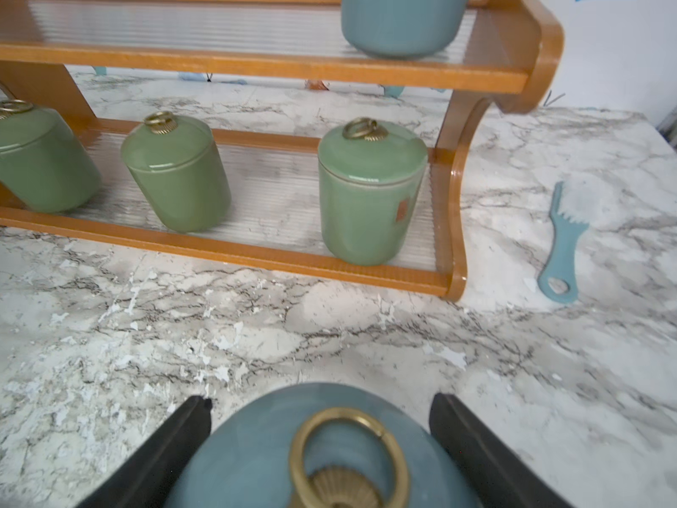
<question>How far does the camera sit from the point at column 155, row 289?
(a) 25 cm (b) 50 cm</question>
<answer>(a) 25 cm</answer>
<question>Measure the point at column 613, row 307 to the point at column 155, row 289, straight line.
(a) 22 cm (b) 74 cm (c) 40 cm</question>
<answer>(c) 40 cm</answer>
<question>Is the point at column 613, row 307 nearer the camera than the point at column 77, row 412, or is it the reverse?
(a) the point at column 77, row 412 (b) the point at column 613, row 307</question>
<answer>(a) the point at column 77, row 412</answer>
<question>Which is closest to the camera between the point at column 280, row 147 and the point at column 40, row 123?
(a) the point at column 280, row 147 (b) the point at column 40, row 123</question>
<answer>(b) the point at column 40, row 123</answer>
<question>Checking: how far is the point at column 280, row 147 from the point at column 92, row 259?
(a) 46 cm (b) 23 cm</question>
<answer>(b) 23 cm</answer>
